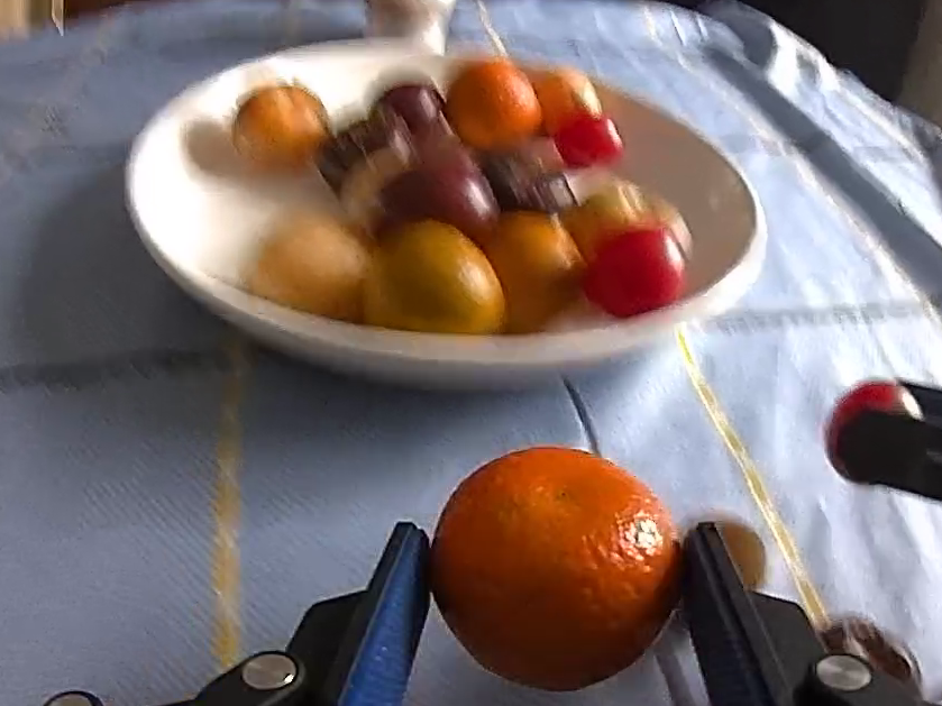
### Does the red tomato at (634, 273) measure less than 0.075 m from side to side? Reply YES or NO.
YES

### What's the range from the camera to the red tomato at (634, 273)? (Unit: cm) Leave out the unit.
20.0

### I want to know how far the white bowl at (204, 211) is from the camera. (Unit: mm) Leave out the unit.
242

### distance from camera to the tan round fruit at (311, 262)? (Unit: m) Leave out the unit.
0.190

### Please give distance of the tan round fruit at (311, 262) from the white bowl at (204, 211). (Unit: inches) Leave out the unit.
3.6

